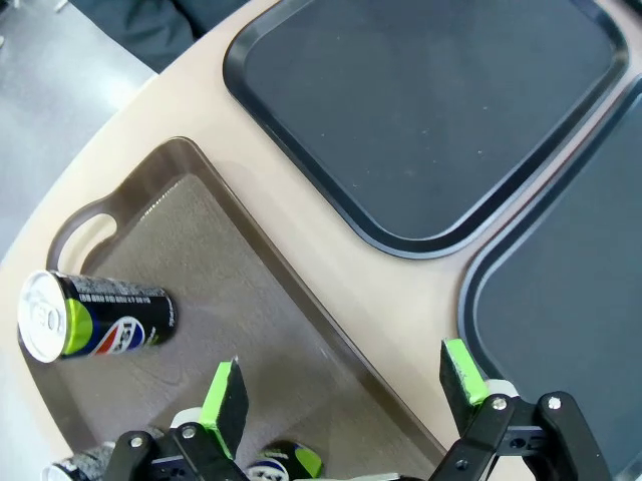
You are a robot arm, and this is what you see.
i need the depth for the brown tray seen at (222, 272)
26.2 cm
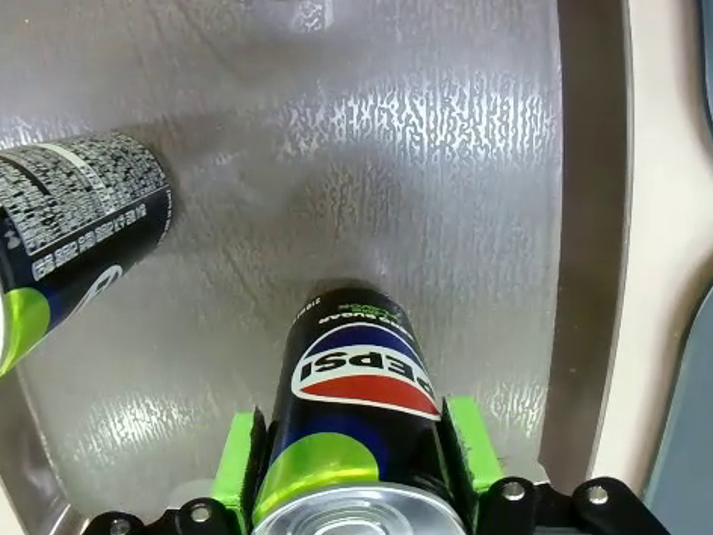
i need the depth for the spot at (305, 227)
20.8 cm
